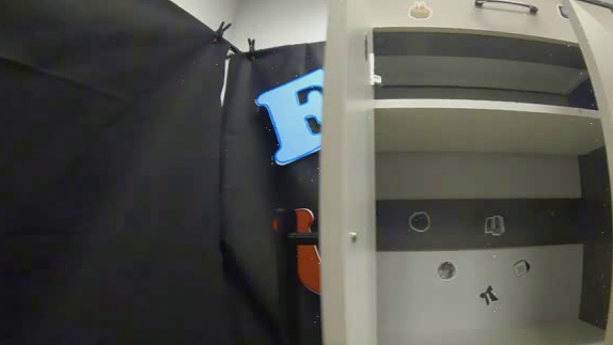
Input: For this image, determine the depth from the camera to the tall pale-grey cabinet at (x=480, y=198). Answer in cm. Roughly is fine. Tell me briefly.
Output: 63 centimetres.
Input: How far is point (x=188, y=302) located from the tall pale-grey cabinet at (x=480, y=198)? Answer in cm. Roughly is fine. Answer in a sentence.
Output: They're about 84 centimetres apart.
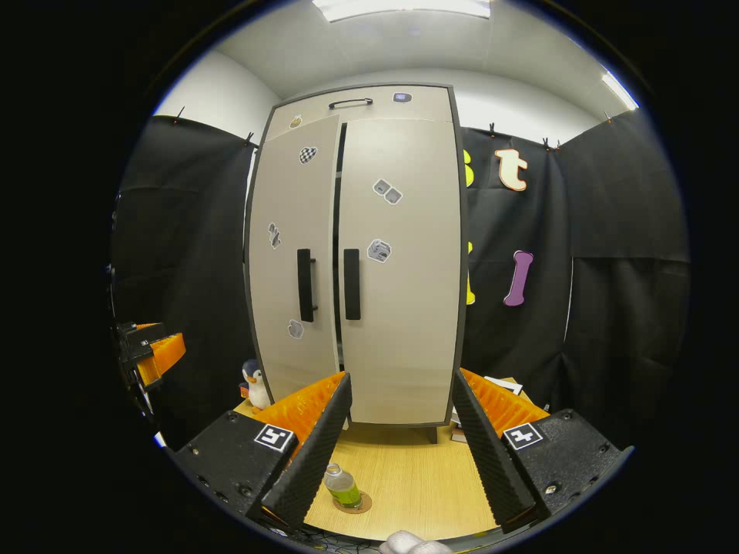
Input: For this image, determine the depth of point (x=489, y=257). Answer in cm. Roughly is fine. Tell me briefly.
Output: 94 centimetres.
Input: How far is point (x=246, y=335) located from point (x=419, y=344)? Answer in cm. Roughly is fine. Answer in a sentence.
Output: They're about 100 centimetres apart.
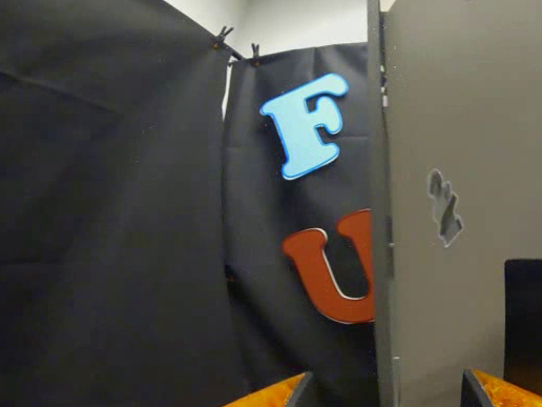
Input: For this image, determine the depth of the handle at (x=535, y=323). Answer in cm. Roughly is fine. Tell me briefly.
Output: 9 centimetres.
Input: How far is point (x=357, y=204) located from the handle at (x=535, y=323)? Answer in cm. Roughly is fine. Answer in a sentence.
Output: They're about 87 centimetres apart.
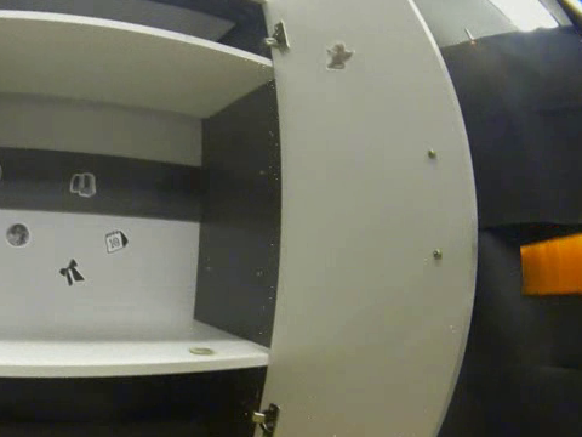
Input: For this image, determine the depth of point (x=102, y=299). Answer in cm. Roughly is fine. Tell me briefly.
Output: 56 centimetres.
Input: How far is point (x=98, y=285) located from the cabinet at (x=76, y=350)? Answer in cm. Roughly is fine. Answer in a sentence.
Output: They're about 22 centimetres apart.
